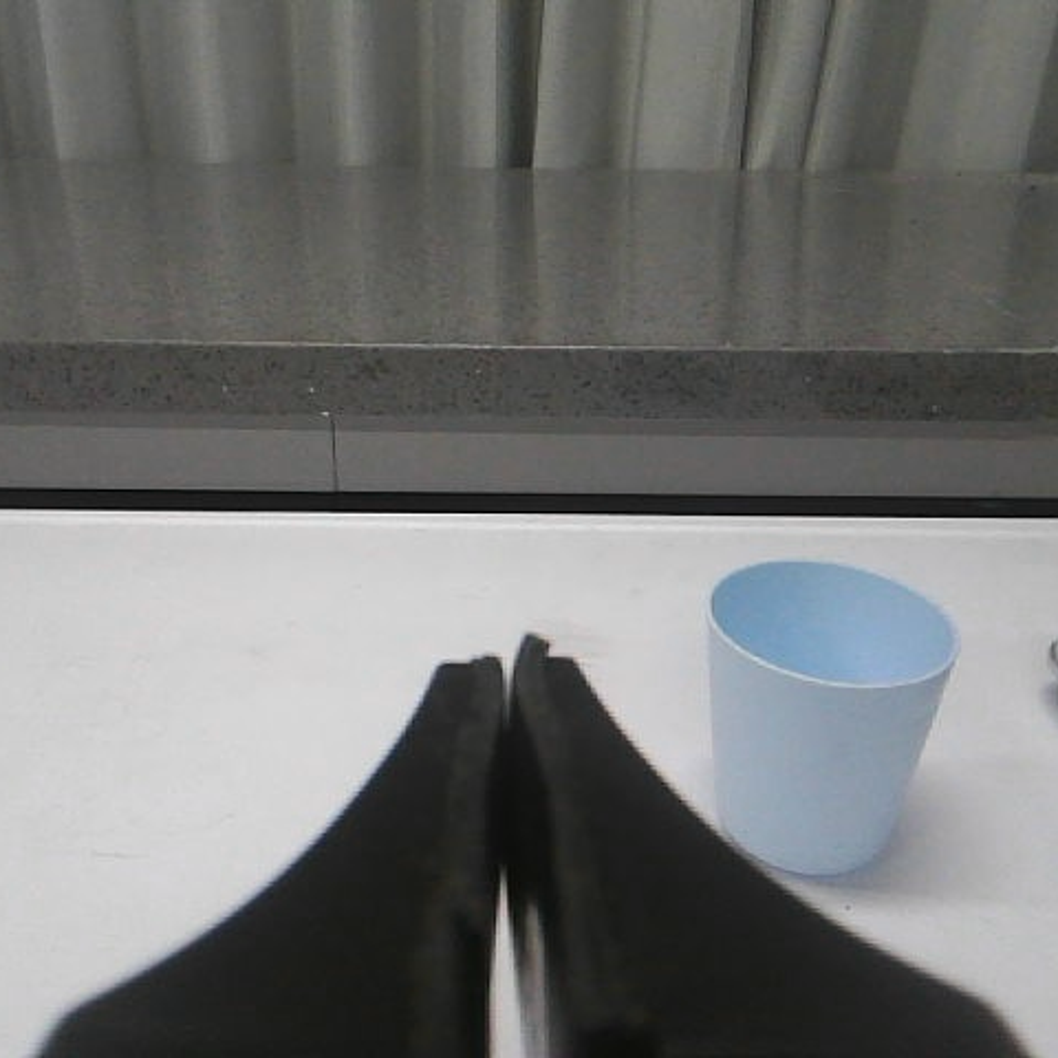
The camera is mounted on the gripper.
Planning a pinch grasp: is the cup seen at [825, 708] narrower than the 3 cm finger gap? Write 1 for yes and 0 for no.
0
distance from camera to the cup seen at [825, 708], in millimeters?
Looks like 317 mm.
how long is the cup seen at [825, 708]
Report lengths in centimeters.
Looks like 10.3 cm.
